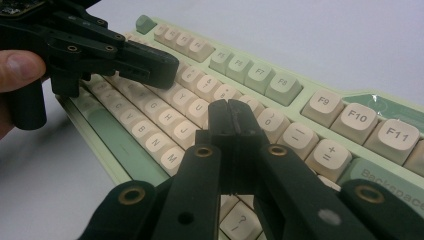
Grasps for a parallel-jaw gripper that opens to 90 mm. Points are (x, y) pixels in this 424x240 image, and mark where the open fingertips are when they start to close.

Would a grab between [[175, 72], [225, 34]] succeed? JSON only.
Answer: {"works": false, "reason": "slips"}

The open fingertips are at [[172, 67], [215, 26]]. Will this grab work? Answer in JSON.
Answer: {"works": false, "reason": "blocked"}

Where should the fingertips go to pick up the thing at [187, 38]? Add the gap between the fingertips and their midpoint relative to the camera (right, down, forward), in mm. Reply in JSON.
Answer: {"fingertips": [[164, 54], [196, 28]], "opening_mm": 43, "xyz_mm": [-30, -77, 211]}

